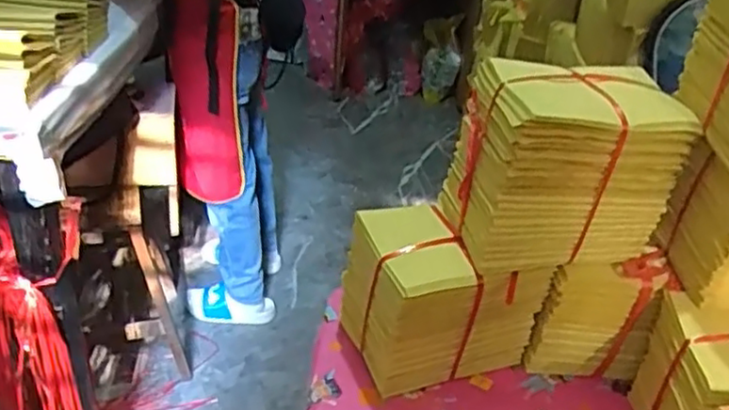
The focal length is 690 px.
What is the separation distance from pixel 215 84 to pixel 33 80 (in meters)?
0.51

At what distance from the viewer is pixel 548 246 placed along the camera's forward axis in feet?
2.02

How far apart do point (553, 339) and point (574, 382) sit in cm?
6.0

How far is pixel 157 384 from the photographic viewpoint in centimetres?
164.3

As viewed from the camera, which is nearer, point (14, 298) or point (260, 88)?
point (14, 298)

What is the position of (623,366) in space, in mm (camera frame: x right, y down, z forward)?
(262, 163, 698)

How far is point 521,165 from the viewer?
1.854 ft

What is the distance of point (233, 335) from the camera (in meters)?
1.83

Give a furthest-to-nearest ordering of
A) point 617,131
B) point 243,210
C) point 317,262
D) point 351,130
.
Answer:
point 351,130
point 317,262
point 243,210
point 617,131

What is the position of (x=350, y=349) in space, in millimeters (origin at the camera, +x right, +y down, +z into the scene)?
(-14, 152, 729)

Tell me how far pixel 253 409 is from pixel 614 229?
1179 millimetres

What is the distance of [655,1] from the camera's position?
1214 millimetres

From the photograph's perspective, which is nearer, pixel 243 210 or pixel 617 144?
pixel 617 144

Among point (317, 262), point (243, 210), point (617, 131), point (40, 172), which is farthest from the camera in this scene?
point (317, 262)

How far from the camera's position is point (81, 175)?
1.40m

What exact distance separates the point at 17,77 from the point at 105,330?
79.9 cm

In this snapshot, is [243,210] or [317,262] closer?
[243,210]

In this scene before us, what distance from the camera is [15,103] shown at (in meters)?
1.03

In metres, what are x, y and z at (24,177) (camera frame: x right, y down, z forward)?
(-0.497, -0.041, 1.012)

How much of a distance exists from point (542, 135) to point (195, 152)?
1186 millimetres

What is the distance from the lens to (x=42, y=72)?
3.348 ft

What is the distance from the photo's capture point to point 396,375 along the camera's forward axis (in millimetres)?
655

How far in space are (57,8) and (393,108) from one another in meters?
1.88
